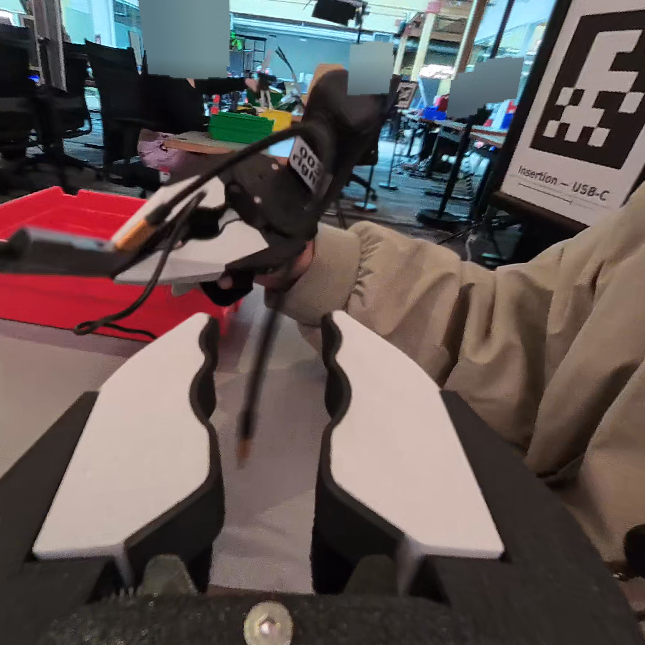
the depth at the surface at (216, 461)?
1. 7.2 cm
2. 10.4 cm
1. 7.2 cm
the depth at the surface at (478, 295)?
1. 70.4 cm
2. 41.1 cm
2. 41.1 cm
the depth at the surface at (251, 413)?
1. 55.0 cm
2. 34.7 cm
2. 34.7 cm
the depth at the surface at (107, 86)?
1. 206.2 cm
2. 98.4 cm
1. 206.2 cm
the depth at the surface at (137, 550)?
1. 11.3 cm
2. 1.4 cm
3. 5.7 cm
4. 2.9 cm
3. 5.7 cm
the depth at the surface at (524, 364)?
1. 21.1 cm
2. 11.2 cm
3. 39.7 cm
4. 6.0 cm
3. 39.7 cm
